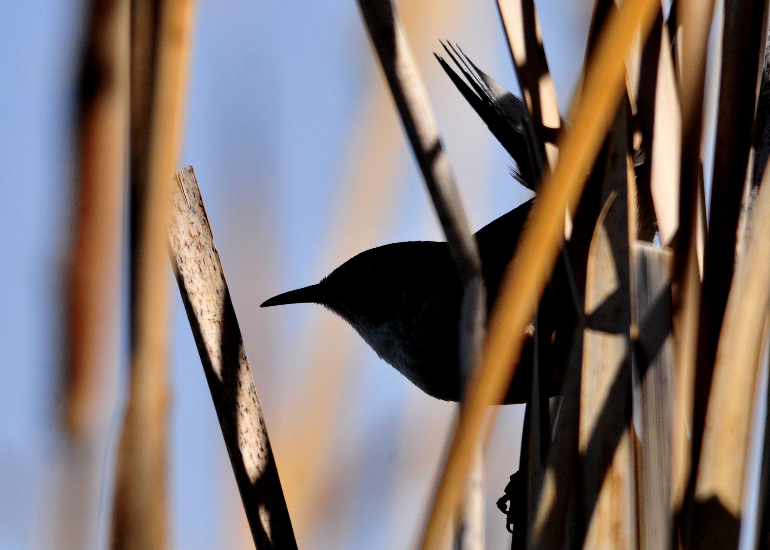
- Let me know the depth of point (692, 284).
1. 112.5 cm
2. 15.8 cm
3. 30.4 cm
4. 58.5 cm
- 2. 15.8 cm
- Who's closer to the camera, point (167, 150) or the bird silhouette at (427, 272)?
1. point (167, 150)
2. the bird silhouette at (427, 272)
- 1. point (167, 150)
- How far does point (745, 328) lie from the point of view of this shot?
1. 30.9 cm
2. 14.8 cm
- 2. 14.8 cm
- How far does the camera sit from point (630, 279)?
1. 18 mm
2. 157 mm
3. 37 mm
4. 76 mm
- 2. 157 mm
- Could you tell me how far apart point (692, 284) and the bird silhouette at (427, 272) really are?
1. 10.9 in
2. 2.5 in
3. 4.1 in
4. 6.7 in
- 3. 4.1 in
